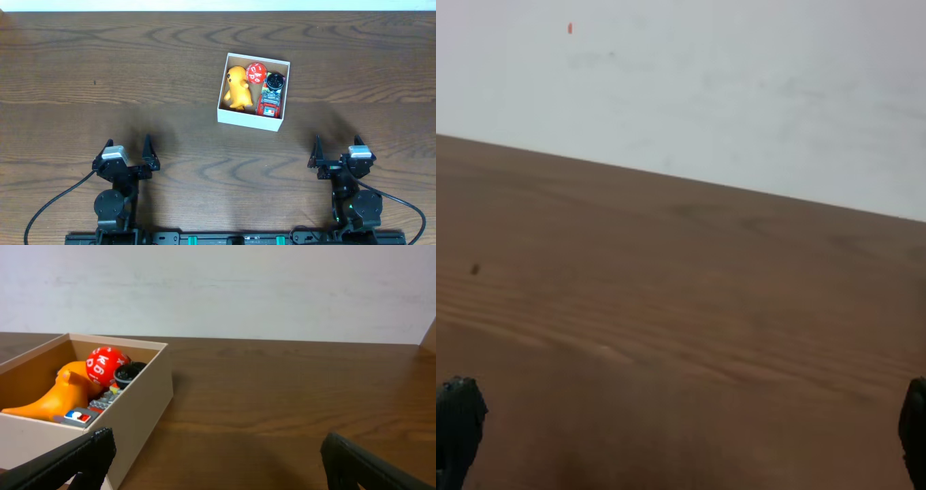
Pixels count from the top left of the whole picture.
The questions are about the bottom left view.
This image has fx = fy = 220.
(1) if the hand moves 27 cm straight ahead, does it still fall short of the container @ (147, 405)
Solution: No
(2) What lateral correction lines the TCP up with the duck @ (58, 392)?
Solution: 20.6 cm to the left
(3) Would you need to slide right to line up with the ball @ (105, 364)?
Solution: No
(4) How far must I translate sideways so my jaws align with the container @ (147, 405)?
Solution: 9.3 cm to the left
